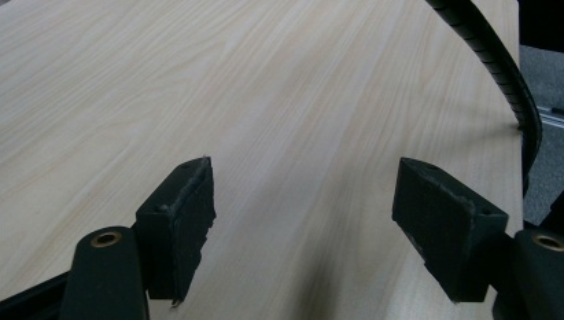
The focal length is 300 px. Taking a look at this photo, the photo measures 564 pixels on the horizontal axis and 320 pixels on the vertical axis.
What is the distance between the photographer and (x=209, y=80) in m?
0.230

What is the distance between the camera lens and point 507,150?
192 mm

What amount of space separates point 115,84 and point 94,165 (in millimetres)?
79

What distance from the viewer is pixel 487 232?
0.230 ft

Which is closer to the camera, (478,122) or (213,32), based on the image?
(478,122)

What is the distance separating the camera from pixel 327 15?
0.958 feet

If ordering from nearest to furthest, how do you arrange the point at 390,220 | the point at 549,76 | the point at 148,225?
the point at 148,225, the point at 390,220, the point at 549,76

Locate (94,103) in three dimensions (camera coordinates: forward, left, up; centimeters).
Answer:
(21.4, 13.8, 4.1)

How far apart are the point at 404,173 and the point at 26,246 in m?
0.183

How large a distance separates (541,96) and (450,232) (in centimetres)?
155.4

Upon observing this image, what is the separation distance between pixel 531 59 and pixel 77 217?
1.836m

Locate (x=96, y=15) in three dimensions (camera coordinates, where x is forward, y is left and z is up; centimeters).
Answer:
(29.0, 18.5, 14.4)

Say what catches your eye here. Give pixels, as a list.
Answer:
- ribbed cable [491, 56]

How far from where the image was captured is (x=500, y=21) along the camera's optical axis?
29.0 centimetres

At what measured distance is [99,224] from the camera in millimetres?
157

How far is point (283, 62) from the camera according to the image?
245mm

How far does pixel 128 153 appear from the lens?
18.7 centimetres

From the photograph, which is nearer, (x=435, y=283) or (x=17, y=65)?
(x=435, y=283)
